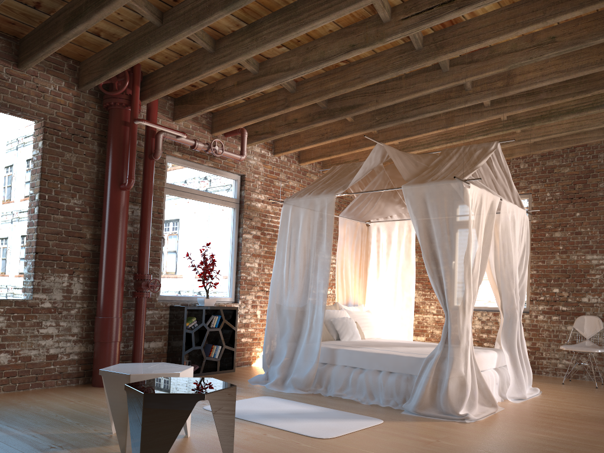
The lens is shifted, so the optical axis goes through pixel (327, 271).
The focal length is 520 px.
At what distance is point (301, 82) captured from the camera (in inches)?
232

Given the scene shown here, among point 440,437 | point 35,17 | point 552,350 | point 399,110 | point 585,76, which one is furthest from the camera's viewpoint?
point 552,350

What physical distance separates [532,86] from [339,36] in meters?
2.15

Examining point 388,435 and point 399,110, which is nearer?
point 388,435

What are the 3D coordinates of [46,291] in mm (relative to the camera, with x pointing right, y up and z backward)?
(-2808, -196, -5201)

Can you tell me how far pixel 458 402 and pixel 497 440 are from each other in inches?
25.9

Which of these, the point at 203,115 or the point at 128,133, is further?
the point at 203,115

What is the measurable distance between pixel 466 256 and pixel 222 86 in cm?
333

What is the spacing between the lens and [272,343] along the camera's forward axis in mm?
5884

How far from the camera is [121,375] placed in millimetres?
3279

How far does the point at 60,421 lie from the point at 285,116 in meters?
4.53

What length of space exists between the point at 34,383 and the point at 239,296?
2.79m

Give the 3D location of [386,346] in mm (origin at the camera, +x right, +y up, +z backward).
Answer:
(642, -824, -5714)

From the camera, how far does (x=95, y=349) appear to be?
5407 mm

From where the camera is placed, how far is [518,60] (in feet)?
16.3

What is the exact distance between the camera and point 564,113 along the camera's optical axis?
251 inches

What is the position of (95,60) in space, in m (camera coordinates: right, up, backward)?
(-2.36, 2.13, -5.26)

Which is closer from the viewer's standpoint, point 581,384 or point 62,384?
point 62,384

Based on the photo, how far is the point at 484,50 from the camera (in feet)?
17.0

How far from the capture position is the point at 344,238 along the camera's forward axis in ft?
22.9

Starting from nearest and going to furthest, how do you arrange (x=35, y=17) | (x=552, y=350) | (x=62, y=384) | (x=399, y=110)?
(x=35, y=17), (x=62, y=384), (x=399, y=110), (x=552, y=350)

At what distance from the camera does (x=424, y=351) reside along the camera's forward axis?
5.31 meters

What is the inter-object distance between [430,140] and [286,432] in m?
5.06
